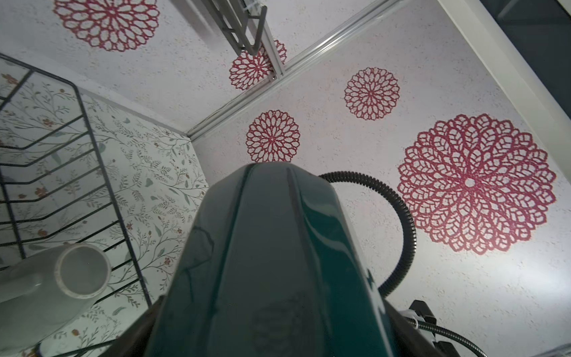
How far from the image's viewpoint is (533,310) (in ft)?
2.128

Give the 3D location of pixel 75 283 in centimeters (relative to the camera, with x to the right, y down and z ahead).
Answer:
(-20.4, 9.5, 20.5)

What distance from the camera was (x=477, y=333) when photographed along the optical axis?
666 millimetres

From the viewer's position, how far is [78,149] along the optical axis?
40.2 cm

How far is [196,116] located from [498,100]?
0.954 m

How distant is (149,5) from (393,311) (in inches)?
23.49

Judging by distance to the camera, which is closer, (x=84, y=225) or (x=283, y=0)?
(x=84, y=225)

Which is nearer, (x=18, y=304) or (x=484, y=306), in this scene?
(x=18, y=304)

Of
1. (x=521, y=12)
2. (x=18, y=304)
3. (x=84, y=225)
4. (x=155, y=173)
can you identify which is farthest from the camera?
(x=521, y=12)

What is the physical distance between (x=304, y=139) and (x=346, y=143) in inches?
5.77

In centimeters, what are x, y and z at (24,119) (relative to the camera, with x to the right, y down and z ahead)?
(-42.1, -8.9, 33.7)

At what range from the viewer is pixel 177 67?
595 millimetres

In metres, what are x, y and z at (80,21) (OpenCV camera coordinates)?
(-0.382, -0.275, 0.399)

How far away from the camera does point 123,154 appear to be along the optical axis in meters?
0.498

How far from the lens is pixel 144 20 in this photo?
45.4 cm

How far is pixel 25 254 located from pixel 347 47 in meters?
0.909

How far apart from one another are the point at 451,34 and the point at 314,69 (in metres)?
0.418

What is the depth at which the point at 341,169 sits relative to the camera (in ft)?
2.533

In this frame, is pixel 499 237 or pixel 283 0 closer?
pixel 283 0

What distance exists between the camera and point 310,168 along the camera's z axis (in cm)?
79.5

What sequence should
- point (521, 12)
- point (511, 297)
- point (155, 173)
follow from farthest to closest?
point (521, 12)
point (511, 297)
point (155, 173)

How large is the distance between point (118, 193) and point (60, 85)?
9.15 inches

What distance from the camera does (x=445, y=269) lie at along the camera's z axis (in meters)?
0.693
